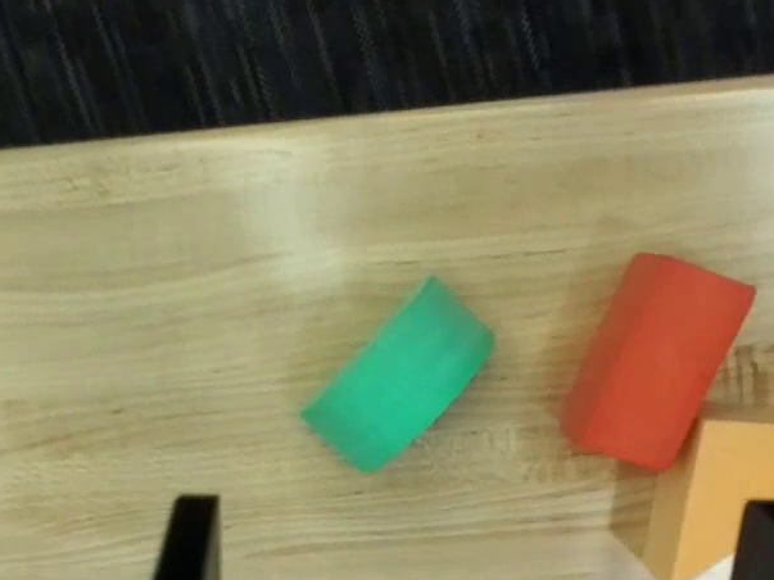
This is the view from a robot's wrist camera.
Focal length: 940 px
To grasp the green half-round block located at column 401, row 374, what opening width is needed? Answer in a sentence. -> The width across the green half-round block located at column 401, row 374 works out to 3.9 centimetres.
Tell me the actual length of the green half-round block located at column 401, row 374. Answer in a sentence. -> At full length, the green half-round block located at column 401, row 374 measures close to 7.7 centimetres.
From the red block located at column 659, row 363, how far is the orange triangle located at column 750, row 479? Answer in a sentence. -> Going straight from the red block located at column 659, row 363 to the orange triangle located at column 750, row 479 covers 5.8 centimetres.
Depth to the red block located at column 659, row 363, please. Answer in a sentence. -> Along the camera's viewing axis, the red block located at column 659, row 363 is 34.8 centimetres out.
